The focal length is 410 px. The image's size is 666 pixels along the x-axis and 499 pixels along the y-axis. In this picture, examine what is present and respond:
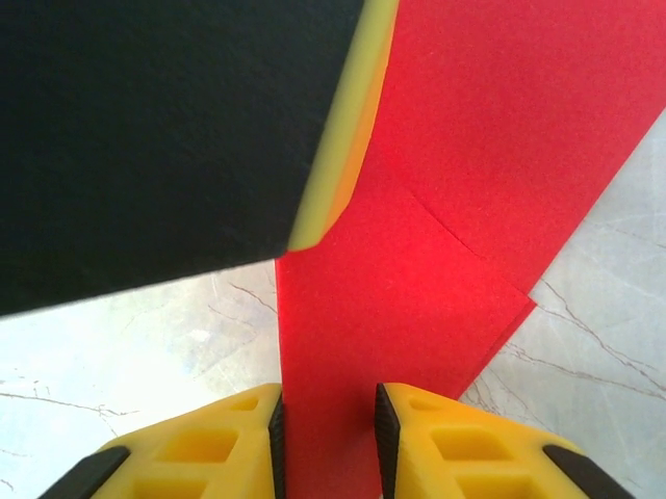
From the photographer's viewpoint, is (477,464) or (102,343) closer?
(477,464)

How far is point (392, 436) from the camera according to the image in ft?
0.248

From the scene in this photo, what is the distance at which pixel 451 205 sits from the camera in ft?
0.350

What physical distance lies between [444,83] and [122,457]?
0.367 ft

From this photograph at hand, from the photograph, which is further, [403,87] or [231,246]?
[403,87]

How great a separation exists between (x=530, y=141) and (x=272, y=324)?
0.279 feet

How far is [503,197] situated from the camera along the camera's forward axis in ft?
0.345

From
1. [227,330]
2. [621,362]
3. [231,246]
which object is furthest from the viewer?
[227,330]

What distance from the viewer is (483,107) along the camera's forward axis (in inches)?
4.30

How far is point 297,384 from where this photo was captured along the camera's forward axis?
98mm

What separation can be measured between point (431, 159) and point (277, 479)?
0.085 metres

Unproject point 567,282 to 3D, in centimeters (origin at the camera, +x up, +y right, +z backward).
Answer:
(-0.8, 6.0, -10.2)

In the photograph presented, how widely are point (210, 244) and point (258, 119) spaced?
0.012m

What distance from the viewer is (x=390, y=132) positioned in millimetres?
113

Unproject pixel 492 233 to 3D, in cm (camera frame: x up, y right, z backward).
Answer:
(0.5, 4.2, -10.5)

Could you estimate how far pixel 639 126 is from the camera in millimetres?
105

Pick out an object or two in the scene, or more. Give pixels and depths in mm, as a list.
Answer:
- red paper (416,312): 102 mm

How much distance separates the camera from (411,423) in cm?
7.0
